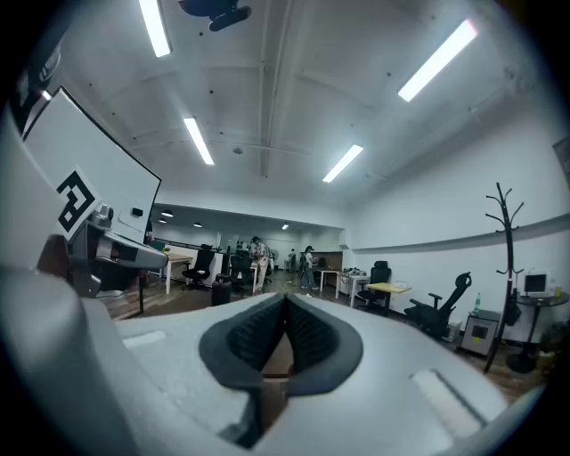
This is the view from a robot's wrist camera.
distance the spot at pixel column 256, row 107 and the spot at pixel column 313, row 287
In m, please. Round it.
About 5.3 m

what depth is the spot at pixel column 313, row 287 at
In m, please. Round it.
About 4.6 m

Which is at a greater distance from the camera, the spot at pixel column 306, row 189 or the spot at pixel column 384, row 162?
The spot at pixel column 306, row 189

